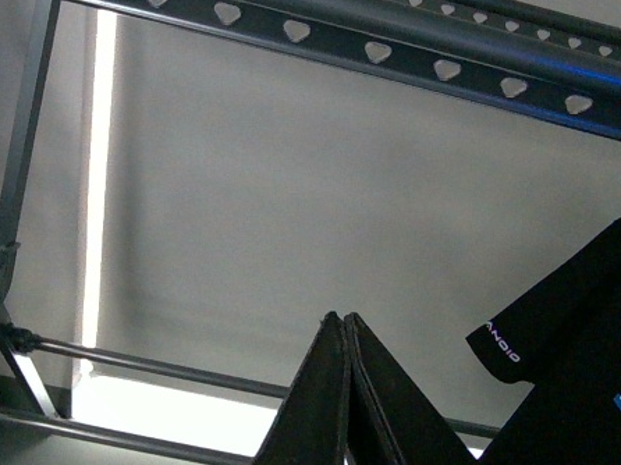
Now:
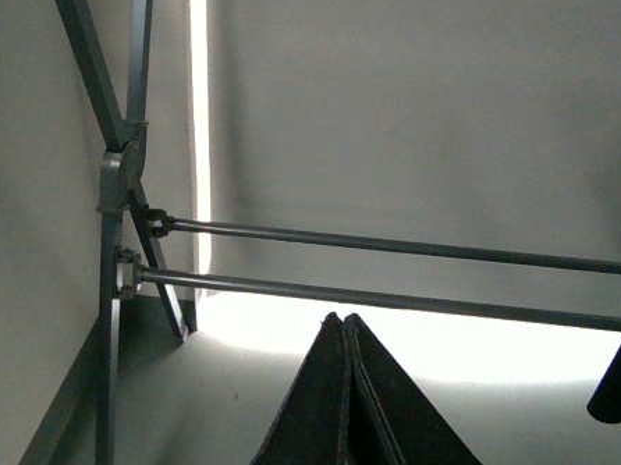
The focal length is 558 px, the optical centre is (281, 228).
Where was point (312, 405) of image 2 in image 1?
on the gripper
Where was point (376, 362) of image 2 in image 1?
on the gripper
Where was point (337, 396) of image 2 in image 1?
on the gripper
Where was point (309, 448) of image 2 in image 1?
on the gripper
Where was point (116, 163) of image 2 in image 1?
out of view
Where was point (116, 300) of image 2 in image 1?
out of view
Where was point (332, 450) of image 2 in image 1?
on the gripper
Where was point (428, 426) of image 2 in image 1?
on the gripper
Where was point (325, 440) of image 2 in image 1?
on the gripper
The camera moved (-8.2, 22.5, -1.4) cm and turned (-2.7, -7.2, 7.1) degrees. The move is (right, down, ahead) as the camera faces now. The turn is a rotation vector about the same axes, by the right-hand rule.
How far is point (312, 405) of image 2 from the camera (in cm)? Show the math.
In image 1: it moves with the camera, so can't triangulate
Estimated depth ≈ 7.4 cm
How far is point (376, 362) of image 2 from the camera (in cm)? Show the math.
In image 1: it moves with the camera, so can't triangulate
Estimated depth ≈ 8.3 cm
